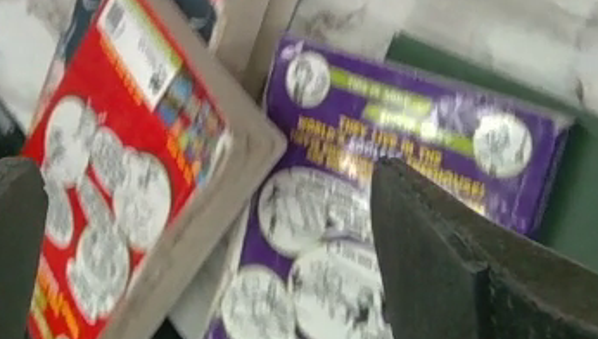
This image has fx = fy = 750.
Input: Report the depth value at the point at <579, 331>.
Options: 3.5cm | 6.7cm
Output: 6.7cm
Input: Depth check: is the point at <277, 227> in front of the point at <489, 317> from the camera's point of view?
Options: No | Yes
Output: No
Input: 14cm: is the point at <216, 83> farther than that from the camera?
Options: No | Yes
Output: Yes
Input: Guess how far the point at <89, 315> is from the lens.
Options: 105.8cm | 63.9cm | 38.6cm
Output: 38.6cm
